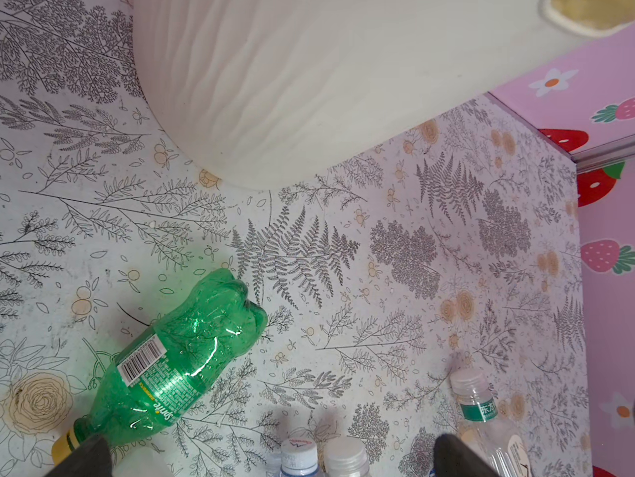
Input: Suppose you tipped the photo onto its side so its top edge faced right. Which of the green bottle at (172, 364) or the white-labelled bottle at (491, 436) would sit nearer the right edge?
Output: the green bottle
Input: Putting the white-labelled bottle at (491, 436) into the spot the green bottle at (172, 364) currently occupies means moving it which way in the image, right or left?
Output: left
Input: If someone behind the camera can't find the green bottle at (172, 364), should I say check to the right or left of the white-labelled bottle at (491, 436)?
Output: left
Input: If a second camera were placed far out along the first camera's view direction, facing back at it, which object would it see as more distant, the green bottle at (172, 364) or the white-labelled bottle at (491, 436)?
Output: the green bottle
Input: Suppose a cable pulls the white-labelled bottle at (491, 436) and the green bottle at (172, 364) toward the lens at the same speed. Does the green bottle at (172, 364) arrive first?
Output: yes
